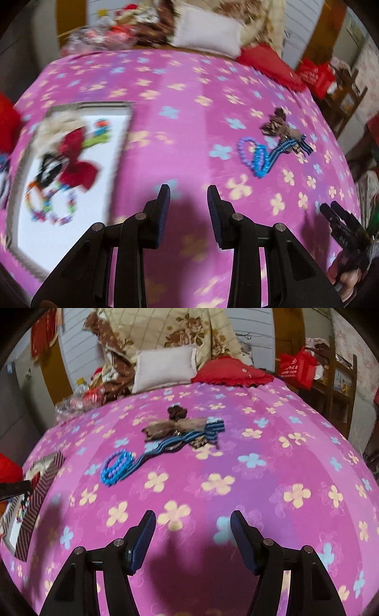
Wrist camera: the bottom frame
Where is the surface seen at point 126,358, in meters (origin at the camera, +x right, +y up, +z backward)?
(-0.432, 0.796, -0.669)

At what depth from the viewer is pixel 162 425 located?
267 mm

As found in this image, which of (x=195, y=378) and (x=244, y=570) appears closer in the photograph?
(x=244, y=570)

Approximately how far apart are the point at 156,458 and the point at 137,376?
842 millimetres

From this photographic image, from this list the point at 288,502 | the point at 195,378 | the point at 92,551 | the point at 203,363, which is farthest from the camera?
the point at 203,363

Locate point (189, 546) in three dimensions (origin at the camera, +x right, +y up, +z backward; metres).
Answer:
(-0.002, -0.078, -0.148)

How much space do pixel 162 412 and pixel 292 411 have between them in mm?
396

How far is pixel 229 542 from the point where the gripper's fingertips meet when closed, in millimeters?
57

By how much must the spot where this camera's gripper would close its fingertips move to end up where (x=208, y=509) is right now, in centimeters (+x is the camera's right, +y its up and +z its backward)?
(2.1, -0.4, -4.8)

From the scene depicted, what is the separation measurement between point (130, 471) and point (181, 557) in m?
0.164

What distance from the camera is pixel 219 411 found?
1.164 feet

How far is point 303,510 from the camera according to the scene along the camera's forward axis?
0.150 meters

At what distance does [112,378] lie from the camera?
2.340ft

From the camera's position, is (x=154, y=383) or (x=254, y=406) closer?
(x=254, y=406)

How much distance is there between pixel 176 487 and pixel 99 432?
1.169 feet

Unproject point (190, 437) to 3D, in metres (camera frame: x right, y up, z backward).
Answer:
(0.000, 0.072, -0.266)

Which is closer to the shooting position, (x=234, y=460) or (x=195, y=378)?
(x=234, y=460)

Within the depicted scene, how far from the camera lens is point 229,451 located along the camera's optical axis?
24.2 cm

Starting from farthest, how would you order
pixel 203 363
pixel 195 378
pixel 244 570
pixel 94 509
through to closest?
1. pixel 203 363
2. pixel 195 378
3. pixel 94 509
4. pixel 244 570

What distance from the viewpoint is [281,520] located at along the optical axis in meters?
0.150

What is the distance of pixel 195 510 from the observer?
0.178m

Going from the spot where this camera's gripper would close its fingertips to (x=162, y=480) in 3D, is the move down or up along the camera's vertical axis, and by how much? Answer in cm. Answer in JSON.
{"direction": "up", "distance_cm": 2.9}

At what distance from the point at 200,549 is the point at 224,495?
3.04 inches

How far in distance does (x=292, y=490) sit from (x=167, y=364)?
0.937m

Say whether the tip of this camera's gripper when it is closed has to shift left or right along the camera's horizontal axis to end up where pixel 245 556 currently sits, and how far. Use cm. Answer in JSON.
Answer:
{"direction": "right", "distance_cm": 3.2}

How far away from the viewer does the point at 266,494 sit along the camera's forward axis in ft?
0.583

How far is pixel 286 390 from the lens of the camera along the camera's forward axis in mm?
456
